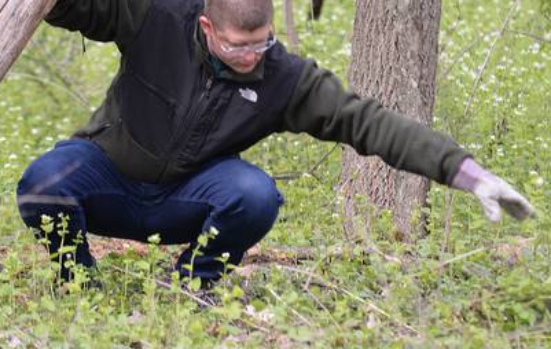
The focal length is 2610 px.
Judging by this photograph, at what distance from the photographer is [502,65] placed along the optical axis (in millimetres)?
15848

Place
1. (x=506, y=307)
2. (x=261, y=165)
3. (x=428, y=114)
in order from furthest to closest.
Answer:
(x=261, y=165)
(x=428, y=114)
(x=506, y=307)

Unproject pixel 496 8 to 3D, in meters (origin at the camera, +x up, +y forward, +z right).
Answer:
(1.16, 18.28, 1.55)

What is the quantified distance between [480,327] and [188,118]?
1823mm

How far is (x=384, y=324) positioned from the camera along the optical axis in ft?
31.3

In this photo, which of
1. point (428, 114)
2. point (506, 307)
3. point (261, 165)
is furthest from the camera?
point (261, 165)

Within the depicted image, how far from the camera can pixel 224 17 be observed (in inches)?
399

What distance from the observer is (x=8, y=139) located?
52.3 ft

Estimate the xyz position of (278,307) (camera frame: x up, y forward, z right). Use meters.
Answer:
(-0.48, 9.51, 0.01)

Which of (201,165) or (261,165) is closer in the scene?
(201,165)

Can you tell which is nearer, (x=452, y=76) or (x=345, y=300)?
(x=345, y=300)

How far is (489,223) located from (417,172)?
5.39 ft

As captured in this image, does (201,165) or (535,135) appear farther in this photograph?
(535,135)

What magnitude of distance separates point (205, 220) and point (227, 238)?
194 mm

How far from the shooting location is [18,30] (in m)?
10.5

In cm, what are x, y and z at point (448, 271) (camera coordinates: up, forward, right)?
(-39, 1054, 70)

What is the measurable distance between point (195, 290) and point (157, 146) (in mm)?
838

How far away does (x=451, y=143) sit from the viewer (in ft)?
32.3

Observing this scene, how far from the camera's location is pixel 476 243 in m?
11.1

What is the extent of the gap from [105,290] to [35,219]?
1.39 feet

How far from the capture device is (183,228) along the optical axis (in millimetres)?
11130

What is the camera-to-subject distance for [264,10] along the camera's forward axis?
1011 centimetres

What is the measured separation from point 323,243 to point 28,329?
83.7 inches
